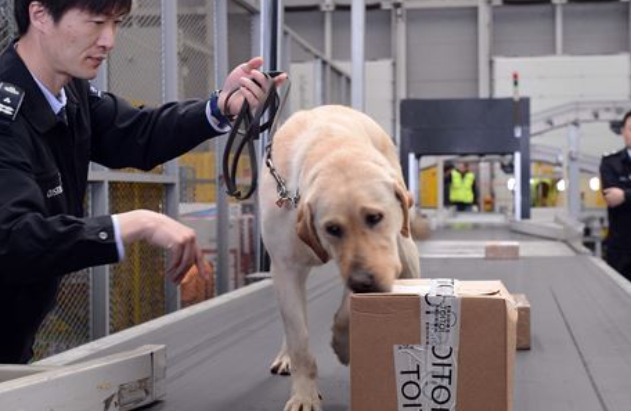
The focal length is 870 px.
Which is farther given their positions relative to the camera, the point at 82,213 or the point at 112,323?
the point at 112,323

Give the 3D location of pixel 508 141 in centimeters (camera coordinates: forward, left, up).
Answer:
(949, -209, 69)

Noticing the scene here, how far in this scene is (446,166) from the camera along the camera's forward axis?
1664cm

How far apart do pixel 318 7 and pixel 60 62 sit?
1507 centimetres

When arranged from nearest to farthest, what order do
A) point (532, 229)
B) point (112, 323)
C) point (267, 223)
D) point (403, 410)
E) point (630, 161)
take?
point (403, 410) → point (267, 223) → point (112, 323) → point (630, 161) → point (532, 229)

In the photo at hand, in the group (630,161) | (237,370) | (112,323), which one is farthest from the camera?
(630,161)

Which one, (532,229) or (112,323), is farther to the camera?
(532,229)

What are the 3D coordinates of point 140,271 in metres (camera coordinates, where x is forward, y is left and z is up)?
(4.94, 1.00, -0.38)

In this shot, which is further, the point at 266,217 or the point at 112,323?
the point at 112,323

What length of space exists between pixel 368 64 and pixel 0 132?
1481cm

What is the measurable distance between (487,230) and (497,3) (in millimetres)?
7570

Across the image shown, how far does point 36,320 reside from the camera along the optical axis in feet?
7.29

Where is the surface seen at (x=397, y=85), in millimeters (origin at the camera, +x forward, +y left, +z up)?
(16350, -1542, 2259)

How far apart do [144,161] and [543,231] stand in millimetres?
6840

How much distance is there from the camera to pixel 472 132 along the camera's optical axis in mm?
9557

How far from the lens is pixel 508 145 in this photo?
9.49 meters

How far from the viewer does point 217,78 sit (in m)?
6.17

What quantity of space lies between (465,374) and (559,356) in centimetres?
124

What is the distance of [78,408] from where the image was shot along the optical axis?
204cm

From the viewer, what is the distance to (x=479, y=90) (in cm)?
1618

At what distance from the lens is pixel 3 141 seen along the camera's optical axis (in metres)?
1.88

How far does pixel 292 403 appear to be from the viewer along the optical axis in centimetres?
222

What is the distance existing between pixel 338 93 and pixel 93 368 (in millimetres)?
11046
